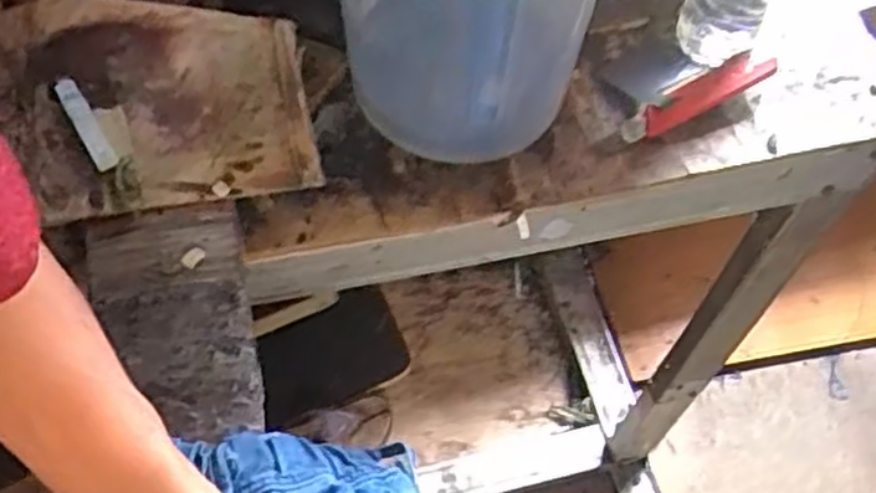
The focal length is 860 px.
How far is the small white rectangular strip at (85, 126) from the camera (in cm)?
56.3
